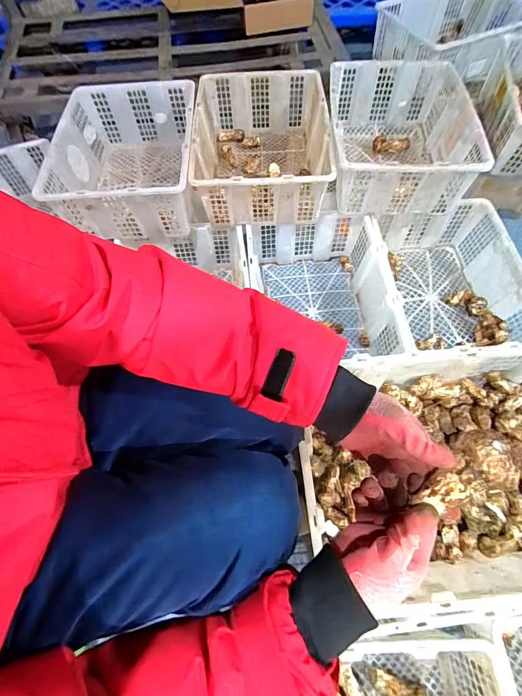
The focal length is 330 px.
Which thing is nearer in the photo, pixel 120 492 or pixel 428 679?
pixel 120 492

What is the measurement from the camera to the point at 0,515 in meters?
0.177

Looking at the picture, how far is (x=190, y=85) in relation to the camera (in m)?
0.975

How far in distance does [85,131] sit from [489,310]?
1308 mm

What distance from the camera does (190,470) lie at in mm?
344

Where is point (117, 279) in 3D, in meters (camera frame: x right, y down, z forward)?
(-0.124, -0.059, 0.284)

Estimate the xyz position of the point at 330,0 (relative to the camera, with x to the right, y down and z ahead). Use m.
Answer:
(0.309, -1.536, 1.457)

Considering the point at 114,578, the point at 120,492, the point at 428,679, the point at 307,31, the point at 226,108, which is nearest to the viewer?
the point at 114,578

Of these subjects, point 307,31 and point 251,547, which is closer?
point 251,547

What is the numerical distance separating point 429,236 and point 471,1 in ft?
2.969

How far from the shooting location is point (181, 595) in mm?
307

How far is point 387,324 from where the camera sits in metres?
0.818

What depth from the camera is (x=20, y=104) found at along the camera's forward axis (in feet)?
3.817

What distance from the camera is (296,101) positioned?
1.008 m

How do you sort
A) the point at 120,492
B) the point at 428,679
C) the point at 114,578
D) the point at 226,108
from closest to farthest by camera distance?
the point at 114,578
the point at 120,492
the point at 428,679
the point at 226,108

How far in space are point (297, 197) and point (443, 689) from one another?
1.052m

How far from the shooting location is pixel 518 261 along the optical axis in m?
0.825

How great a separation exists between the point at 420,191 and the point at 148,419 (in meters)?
0.819

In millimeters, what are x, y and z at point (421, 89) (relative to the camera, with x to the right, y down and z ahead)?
(471, -755, 963)

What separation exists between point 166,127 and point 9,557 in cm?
123.9

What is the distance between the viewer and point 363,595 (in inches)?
10.78

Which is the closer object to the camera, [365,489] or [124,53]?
[365,489]

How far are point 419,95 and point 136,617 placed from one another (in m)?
1.338
